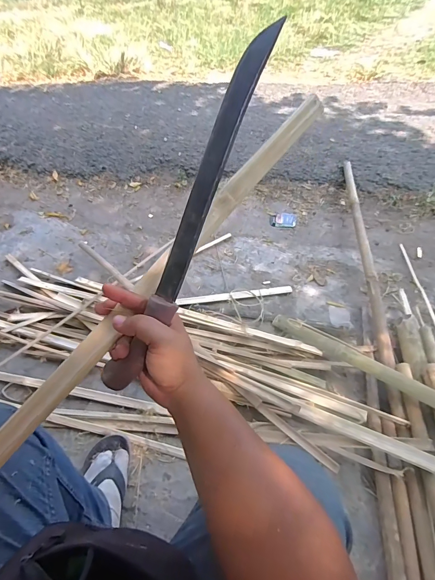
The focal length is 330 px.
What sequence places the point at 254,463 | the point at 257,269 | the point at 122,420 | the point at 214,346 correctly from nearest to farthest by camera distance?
the point at 254,463 < the point at 122,420 < the point at 214,346 < the point at 257,269

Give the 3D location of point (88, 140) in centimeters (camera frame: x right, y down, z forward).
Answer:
(-72.6, -83.8, 184.4)

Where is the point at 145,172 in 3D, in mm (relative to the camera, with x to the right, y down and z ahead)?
(-365, -591, 1665)

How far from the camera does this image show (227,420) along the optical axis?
0.328 metres

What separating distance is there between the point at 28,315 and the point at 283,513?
3.506ft

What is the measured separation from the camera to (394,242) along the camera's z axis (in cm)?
136.3

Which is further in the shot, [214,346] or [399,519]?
[214,346]

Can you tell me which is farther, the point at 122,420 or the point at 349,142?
the point at 349,142

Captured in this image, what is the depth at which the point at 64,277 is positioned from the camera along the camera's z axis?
1.242 meters

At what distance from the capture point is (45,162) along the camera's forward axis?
68.13 inches

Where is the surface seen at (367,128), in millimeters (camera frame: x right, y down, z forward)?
(829, -895, 1868)

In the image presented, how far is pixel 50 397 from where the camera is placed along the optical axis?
34.4 centimetres

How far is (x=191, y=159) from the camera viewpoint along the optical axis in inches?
67.14

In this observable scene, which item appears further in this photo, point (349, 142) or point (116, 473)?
point (349, 142)

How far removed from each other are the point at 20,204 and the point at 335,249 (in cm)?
146.7

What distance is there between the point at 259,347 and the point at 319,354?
0.568ft

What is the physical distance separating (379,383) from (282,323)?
1.010 ft

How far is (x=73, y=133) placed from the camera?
6.211 ft

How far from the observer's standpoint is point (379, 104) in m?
2.131

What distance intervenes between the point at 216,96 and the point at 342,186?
3.685 ft

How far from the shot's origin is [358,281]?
1.231m

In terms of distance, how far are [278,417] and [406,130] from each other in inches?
71.19

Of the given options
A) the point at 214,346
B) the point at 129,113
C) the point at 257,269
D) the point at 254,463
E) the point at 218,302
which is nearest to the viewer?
the point at 254,463
